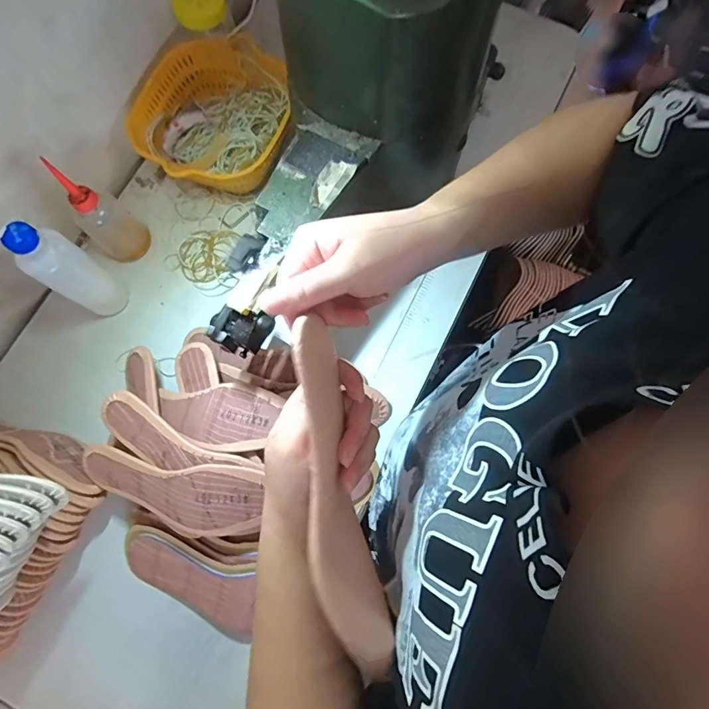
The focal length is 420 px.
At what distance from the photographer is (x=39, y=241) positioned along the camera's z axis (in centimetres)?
44.1

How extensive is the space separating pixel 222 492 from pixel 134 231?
37.7cm

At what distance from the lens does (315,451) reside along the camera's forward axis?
0.27 metres

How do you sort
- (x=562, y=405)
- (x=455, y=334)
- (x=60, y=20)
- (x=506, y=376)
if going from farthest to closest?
(x=455, y=334), (x=60, y=20), (x=506, y=376), (x=562, y=405)

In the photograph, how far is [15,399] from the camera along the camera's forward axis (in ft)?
1.80

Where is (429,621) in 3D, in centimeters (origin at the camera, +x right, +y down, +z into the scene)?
(4.2, 15.0, 23.7)

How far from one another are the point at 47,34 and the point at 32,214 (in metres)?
0.19

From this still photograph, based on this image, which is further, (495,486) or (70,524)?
(70,524)

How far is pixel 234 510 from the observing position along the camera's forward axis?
438 millimetres

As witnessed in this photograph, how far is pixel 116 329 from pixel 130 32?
378mm

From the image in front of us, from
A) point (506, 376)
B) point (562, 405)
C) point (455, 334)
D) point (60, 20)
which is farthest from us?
point (455, 334)

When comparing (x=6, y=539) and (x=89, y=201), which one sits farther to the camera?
(x=89, y=201)

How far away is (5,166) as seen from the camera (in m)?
0.47

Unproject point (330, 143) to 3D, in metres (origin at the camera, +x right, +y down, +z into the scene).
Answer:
(-0.025, -0.215, 0.432)

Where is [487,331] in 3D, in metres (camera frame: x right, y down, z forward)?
(0.326, -0.056, 1.035)

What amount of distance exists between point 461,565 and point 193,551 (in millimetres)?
362

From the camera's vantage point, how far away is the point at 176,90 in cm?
60.5

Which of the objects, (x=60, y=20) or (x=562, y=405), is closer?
(x=562, y=405)

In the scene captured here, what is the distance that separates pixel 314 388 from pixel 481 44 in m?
0.38

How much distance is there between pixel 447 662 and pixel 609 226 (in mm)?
300

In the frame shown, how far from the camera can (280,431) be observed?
299 millimetres

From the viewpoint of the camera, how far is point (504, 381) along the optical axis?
283 mm

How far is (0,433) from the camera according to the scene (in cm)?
49.8
